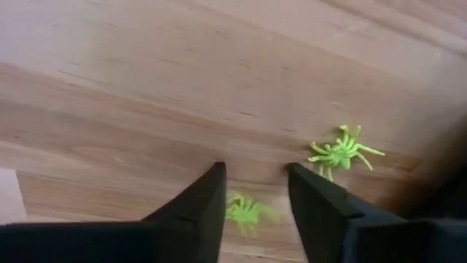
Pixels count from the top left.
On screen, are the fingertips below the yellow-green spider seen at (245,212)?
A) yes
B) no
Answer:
B)
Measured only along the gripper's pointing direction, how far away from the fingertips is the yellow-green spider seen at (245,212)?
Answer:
0.6 cm
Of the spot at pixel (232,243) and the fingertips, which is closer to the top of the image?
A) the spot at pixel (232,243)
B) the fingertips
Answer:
B)
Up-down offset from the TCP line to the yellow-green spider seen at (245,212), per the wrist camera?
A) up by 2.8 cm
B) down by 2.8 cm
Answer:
B)
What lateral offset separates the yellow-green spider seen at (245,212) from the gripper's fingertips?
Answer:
left by 0.7 cm
